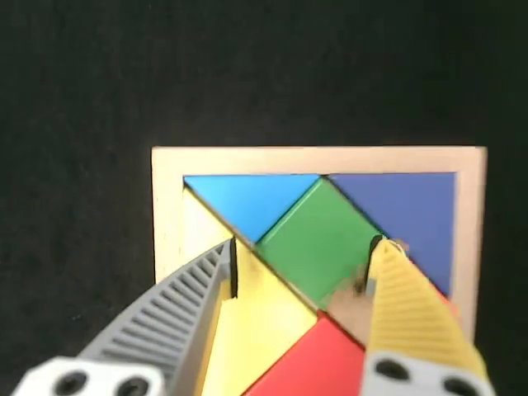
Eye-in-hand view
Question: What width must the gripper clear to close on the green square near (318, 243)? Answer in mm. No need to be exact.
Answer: About 37 mm

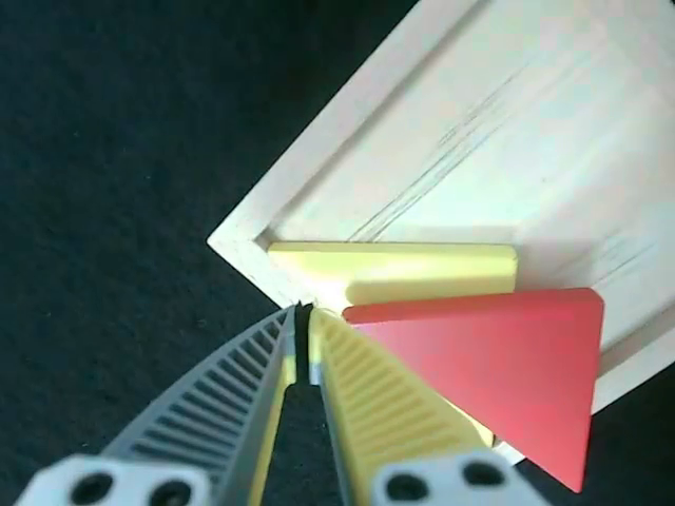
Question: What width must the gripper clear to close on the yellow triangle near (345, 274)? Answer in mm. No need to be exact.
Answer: About 17 mm

